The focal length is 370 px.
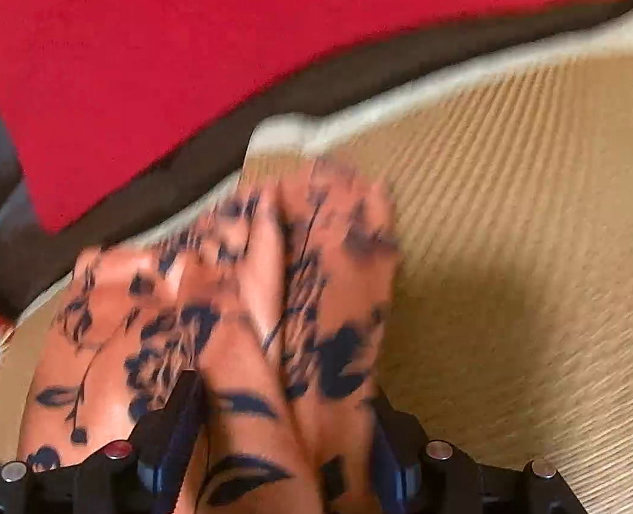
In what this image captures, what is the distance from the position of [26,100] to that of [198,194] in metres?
0.311

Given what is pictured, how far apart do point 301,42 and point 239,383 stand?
12.60 inches

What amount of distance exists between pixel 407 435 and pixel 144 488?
6.3 cm

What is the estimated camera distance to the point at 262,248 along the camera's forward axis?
0.449ft

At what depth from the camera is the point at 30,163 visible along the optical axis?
0.394 meters

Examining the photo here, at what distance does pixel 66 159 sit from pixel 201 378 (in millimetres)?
435

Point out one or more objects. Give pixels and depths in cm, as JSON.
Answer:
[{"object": "garment", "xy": [242, 338], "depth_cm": 11.6}]

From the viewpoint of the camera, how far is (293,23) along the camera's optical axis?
11.92 inches

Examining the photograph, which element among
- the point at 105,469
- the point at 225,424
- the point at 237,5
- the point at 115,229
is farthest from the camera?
the point at 115,229

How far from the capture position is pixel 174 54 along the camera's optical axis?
326 millimetres

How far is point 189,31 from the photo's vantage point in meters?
0.315

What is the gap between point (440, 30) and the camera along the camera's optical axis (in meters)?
0.290

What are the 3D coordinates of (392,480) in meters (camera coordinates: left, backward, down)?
(-0.019, -0.070, 0.049)

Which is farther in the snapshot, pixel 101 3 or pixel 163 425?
pixel 101 3

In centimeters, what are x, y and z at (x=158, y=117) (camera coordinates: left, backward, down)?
(16.9, -35.6, -15.7)

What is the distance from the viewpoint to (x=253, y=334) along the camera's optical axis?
11.8 centimetres

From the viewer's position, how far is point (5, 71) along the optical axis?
34.6 cm

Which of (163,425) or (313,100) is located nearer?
(163,425)
